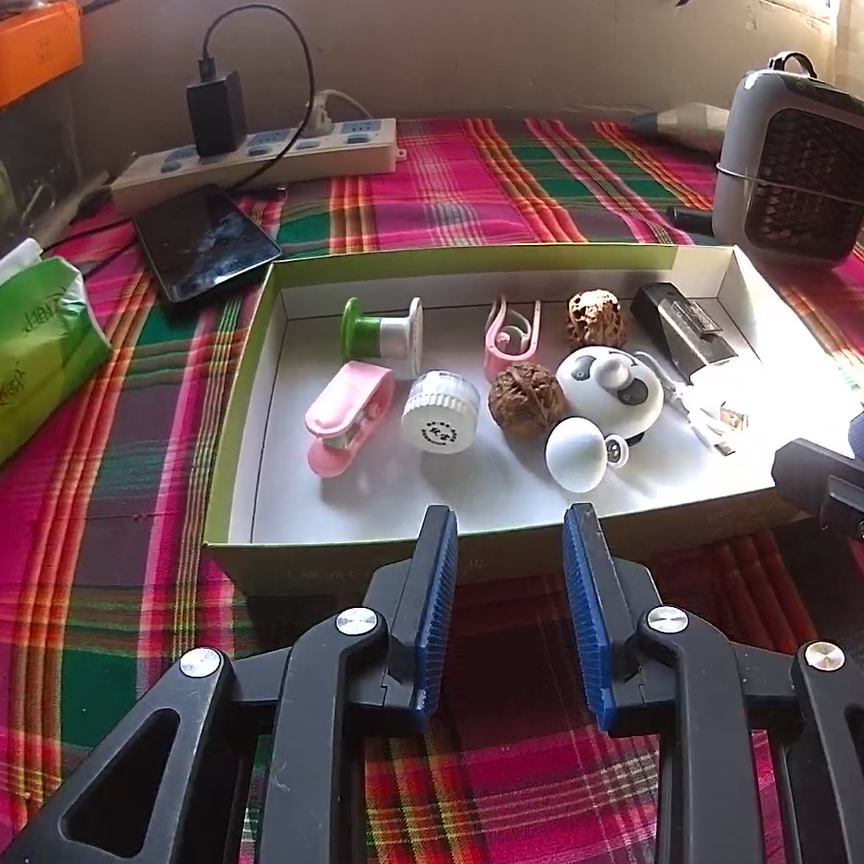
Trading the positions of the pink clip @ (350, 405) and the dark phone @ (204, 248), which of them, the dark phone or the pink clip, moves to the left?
The pink clip

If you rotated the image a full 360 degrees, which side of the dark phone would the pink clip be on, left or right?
Right

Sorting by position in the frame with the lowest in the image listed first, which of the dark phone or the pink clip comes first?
The pink clip

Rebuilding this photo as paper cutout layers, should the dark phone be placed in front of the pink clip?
No

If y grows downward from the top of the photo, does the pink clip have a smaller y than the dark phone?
No

